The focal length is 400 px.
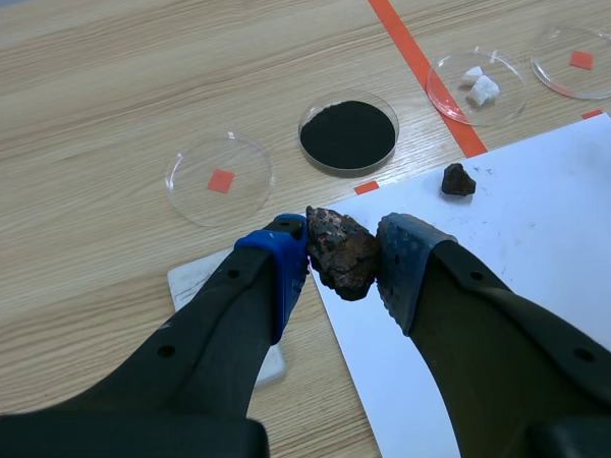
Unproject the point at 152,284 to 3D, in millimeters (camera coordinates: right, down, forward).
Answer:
(-120, 43, 312)

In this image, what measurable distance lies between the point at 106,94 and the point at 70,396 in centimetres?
28.8

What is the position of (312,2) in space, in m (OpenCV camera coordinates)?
(0.007, -0.253, 0.449)

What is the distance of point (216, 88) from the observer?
0.401 metres

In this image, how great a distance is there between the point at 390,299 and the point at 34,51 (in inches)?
19.71

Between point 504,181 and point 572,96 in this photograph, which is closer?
point 504,181

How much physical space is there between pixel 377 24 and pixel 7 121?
39.0cm

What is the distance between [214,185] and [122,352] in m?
0.151

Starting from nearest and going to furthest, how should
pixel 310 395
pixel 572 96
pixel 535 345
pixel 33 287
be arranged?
pixel 535 345, pixel 310 395, pixel 33 287, pixel 572 96

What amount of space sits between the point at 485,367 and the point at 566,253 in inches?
10.41

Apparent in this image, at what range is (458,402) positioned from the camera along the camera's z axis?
0.331ft

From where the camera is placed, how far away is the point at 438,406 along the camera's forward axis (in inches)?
10.22

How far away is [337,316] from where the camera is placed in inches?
11.44

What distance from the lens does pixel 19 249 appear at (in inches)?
13.16

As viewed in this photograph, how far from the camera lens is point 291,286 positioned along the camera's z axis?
0.132 meters

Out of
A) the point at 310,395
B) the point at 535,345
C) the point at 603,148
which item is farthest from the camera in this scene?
the point at 603,148

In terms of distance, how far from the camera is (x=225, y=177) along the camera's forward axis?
35.2 centimetres

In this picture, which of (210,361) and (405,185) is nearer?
(210,361)

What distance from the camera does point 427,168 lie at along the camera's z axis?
0.343 m

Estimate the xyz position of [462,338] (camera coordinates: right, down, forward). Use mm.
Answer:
(39, 27, 98)

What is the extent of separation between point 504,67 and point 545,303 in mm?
236

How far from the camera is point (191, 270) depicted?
305mm

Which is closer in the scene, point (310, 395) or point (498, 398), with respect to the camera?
point (498, 398)
